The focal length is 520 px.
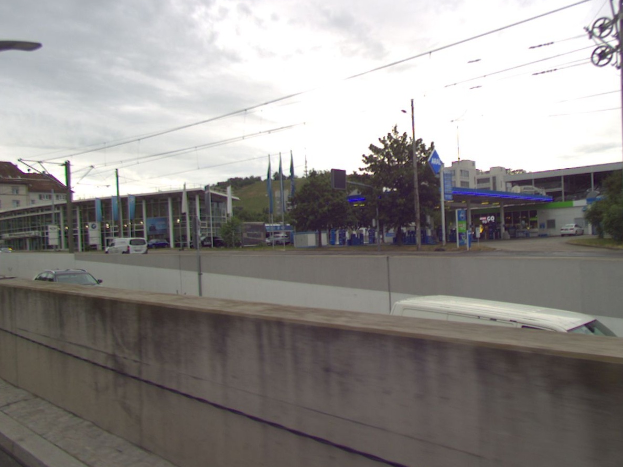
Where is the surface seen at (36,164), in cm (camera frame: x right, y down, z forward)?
(-1928, -470, 3867)

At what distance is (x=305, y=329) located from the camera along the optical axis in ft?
52.4

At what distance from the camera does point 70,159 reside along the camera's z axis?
35.7 metres

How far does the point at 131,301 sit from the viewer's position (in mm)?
23892

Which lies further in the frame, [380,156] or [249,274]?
[380,156]

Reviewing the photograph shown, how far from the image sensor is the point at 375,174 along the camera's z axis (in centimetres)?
4724

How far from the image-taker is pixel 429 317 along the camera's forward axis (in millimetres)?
8476

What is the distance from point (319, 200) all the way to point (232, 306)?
33385mm

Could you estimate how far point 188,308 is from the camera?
20656 millimetres

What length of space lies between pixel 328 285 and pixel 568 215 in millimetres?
60528

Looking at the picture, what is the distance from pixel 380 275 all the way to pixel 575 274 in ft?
16.6

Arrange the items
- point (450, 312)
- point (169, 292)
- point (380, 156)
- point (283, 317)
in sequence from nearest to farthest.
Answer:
1. point (450, 312)
2. point (283, 317)
3. point (169, 292)
4. point (380, 156)

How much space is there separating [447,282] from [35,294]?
31.3 feet

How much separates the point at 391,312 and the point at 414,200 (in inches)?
1330

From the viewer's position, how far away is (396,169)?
144 feet

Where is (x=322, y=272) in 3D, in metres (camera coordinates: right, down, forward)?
(0.34, 1.11, 15.46)

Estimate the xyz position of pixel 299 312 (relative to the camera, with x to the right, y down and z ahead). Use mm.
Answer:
(-330, 2368, 16162)

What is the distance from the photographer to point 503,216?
65.0m

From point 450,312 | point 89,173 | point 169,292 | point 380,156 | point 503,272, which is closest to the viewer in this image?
point 450,312

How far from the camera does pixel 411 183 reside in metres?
42.8

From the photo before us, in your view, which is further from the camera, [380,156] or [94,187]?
[380,156]

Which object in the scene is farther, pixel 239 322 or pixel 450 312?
pixel 239 322

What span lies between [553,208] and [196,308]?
59655 mm
